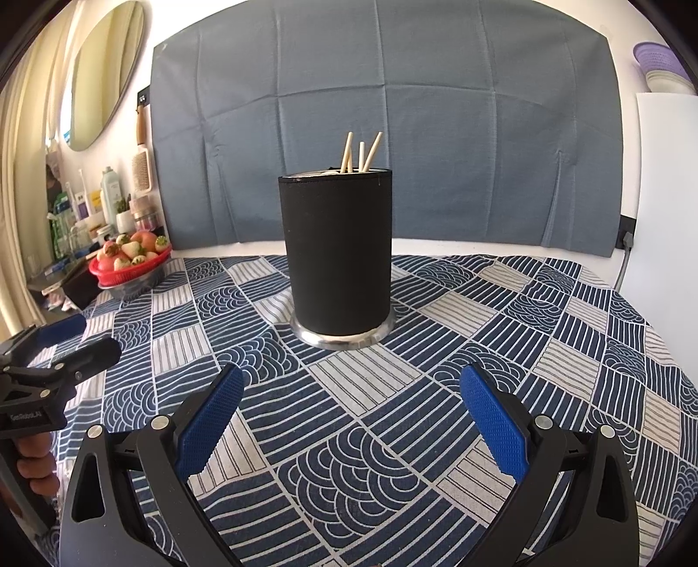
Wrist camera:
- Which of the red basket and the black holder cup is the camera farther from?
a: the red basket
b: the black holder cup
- a
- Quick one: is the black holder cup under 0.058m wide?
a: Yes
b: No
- b
